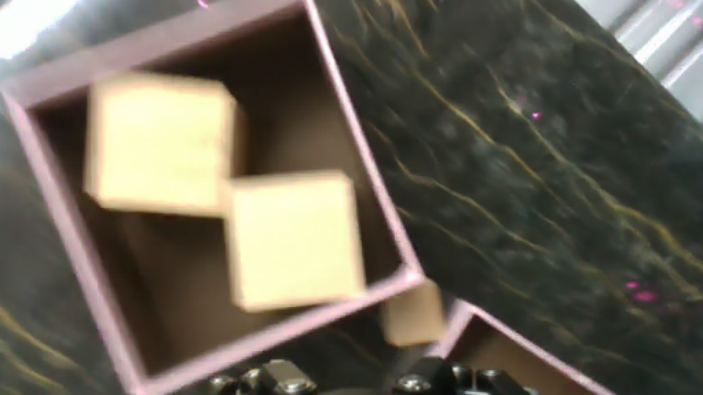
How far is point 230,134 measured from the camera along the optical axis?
0.309 meters

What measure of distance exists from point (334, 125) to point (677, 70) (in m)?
0.212

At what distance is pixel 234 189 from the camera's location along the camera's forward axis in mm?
302

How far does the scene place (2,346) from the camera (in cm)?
35.8

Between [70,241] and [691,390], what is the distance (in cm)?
35.8

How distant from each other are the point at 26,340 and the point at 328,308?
0.183 meters

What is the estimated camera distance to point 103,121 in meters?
0.298

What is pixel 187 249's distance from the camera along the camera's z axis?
14.15 inches

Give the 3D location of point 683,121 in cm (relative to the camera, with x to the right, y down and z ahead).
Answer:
(20.1, -4.6, 37.4)

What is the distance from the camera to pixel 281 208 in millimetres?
303

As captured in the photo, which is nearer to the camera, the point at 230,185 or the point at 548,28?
the point at 230,185

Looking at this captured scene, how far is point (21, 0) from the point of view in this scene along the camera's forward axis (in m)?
0.357

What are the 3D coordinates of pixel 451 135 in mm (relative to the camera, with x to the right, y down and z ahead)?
(60, -37, 368)

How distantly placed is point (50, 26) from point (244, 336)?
0.208 m

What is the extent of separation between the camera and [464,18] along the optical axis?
36.8 centimetres

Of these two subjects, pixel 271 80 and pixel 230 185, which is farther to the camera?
pixel 271 80

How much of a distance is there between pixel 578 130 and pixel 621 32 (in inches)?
2.57

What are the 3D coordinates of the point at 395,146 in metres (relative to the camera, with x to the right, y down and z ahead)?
(0.026, -0.030, 0.366)

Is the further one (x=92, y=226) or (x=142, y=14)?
(x=142, y=14)

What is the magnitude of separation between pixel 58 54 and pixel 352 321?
0.745 feet

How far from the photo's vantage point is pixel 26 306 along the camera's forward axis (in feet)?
1.175
